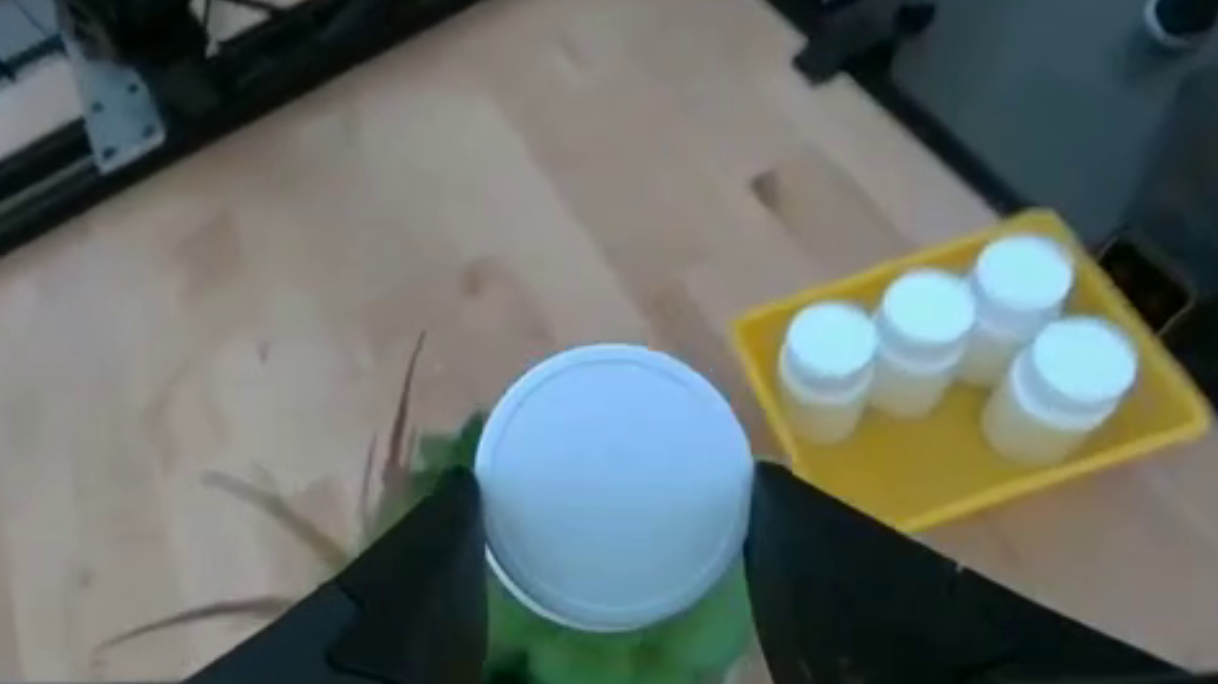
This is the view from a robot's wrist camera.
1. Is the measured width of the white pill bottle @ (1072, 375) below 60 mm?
Yes
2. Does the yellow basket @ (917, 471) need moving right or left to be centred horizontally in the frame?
Left
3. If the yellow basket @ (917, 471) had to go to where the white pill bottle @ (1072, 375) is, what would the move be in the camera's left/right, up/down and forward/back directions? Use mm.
Right: 33 mm, up: 46 mm, back: 60 mm
